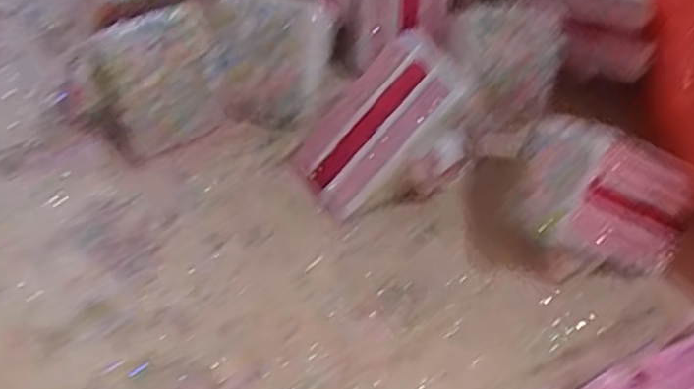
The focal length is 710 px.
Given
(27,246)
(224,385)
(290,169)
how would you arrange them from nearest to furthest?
(224,385) < (27,246) < (290,169)

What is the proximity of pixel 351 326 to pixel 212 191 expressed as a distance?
0.327ft

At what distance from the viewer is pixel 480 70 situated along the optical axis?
1.208 ft

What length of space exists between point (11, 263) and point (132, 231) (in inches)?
2.13

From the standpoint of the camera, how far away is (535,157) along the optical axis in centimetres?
32.6

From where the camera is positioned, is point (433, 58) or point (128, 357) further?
point (433, 58)

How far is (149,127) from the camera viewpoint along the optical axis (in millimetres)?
347

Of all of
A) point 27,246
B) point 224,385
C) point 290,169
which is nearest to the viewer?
point 224,385

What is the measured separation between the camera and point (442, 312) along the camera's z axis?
1.071 feet

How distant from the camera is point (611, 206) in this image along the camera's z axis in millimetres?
309

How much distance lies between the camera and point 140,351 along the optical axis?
0.301 m

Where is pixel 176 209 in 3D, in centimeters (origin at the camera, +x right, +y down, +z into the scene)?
(-8.4, 0.7, 34.6)

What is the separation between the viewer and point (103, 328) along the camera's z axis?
11.98 inches

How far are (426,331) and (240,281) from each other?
88mm

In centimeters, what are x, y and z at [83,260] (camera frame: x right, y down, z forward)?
(-12.1, 3.0, 32.3)

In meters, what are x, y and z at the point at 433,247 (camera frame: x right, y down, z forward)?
(0.042, 0.026, 0.347)

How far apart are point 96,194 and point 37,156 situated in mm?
40

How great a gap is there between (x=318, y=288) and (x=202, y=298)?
0.053 m

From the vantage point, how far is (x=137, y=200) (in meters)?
0.347

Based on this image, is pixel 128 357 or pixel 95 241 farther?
pixel 95 241

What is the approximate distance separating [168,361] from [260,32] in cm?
16.6

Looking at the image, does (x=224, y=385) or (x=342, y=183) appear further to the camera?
(x=342, y=183)

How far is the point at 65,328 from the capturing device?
0.993 feet
